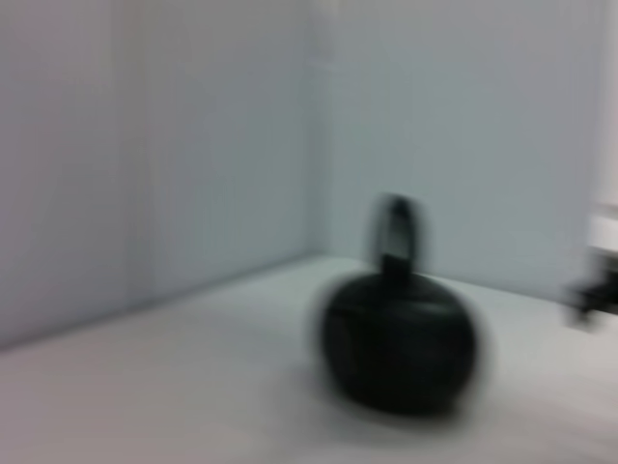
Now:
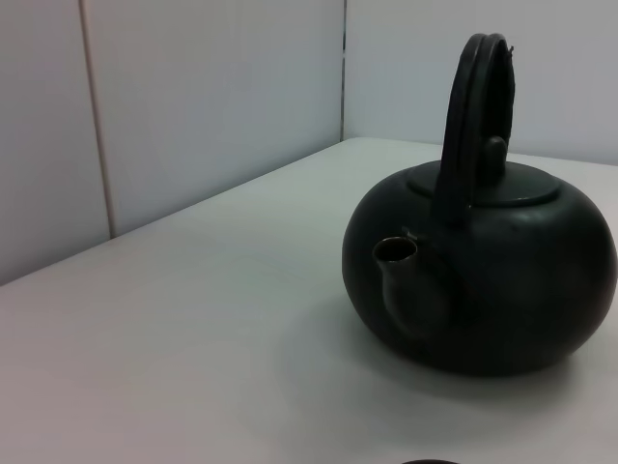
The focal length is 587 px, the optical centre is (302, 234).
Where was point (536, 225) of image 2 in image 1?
[424, 311]
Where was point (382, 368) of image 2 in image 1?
[326, 405]
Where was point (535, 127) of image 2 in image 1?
[465, 258]
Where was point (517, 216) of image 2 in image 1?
[414, 305]
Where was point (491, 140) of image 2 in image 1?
[399, 259]
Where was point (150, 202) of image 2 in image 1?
[163, 288]
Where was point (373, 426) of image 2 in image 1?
[316, 434]
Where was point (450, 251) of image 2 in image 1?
[371, 323]
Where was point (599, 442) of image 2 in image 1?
[457, 451]
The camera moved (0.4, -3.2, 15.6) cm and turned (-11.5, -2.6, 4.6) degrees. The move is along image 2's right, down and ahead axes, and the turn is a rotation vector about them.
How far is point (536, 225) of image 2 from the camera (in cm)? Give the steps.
Match in image 1: (424, 311)
Lens distortion: small
With the camera's turn undone = (424, 311) rotated by (11.5, 2.6, -4.6) degrees = (453, 182)
Parallax in x = 453 - 536 = -83 px
Pixels from centre = 453 - 302 = 151 px
Depth = (focal length * move right - pixels from centre * move ahead) / parallax = (587 * 0.4 - 151 * 15.6) / (-83) = (234.8 - 2355.6) / (-83) = -2120.8 / (-83) = 25.6 cm
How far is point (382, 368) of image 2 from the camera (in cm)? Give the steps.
Match in image 1: (326, 405)
Lens distortion: small
With the camera's turn undone = (326, 405) rotated by (11.5, 2.6, -4.6) degrees = (360, 280)
Parallax in y = 280 - 368 = -88 px
Pixels from centre = 280 - 234 = 46 px
Depth = (focal length * move down - pixels from centre * move ahead) / parallax = (587 * (-3.2) - 46 * 15.6) / (-88) = (-1878.4 - 717.6) / (-88) = -2596 / (-88) = 29.5 cm
